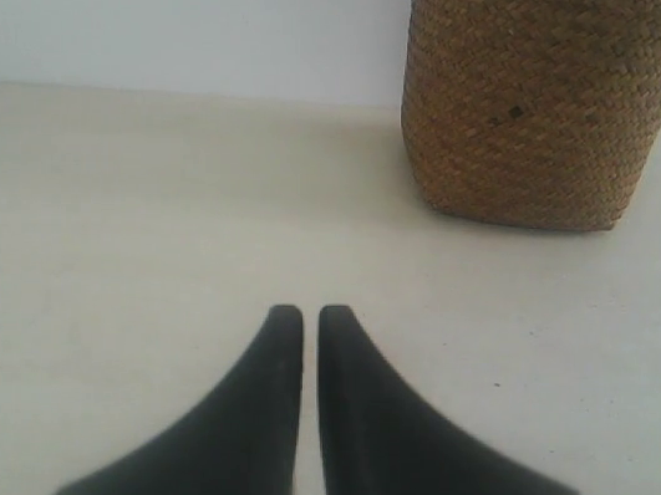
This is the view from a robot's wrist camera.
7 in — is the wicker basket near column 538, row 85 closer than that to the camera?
no

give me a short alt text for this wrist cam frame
A gripper's two dark fingers point over a pale, mostly empty surface with a brown woven container at the top right.

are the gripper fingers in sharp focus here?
No, the dark fingers look blurry.

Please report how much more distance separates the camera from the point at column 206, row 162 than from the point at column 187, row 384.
8.2 in

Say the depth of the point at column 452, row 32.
17.4 in

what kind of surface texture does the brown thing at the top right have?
Woven, basket-like texture

